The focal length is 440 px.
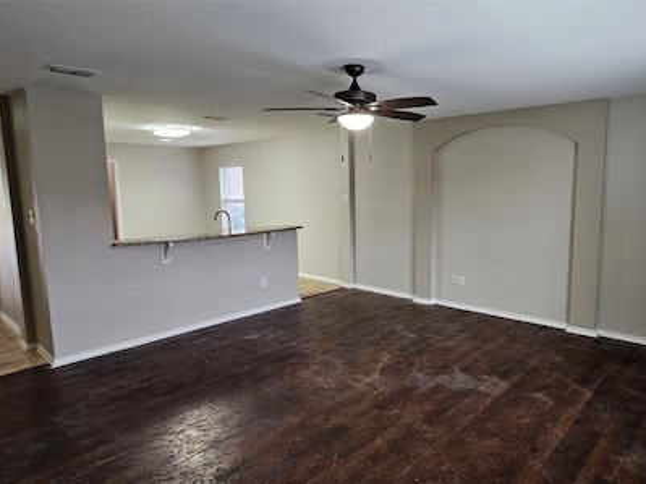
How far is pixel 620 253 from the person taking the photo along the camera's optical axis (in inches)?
150

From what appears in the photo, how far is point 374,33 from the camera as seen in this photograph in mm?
2396

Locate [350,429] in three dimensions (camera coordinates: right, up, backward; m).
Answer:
(0.19, -1.16, -2.76)

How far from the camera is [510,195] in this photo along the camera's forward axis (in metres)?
4.62

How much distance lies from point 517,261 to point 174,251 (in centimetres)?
362

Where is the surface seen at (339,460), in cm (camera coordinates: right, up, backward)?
(10, -121, -247)

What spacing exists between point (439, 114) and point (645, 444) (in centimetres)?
367

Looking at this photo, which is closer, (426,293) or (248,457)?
(248,457)

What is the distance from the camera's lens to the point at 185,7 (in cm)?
220

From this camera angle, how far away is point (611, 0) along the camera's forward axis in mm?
1832

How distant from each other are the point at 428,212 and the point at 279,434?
135 inches

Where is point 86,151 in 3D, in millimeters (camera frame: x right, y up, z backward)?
(-1967, 777, -4217)

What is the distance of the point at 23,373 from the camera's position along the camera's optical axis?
4087 millimetres

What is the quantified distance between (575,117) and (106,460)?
453 centimetres

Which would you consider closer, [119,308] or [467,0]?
[467,0]

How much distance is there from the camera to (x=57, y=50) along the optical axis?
2954mm

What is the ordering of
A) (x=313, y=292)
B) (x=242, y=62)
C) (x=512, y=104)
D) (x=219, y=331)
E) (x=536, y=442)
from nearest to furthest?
(x=536, y=442)
(x=242, y=62)
(x=512, y=104)
(x=219, y=331)
(x=313, y=292)

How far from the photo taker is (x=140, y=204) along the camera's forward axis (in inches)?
344

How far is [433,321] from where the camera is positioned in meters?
4.82

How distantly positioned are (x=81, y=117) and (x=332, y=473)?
11.7 ft

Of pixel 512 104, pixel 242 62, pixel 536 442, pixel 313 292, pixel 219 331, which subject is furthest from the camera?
pixel 313 292

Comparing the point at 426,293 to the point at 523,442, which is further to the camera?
the point at 426,293

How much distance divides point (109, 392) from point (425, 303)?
137 inches
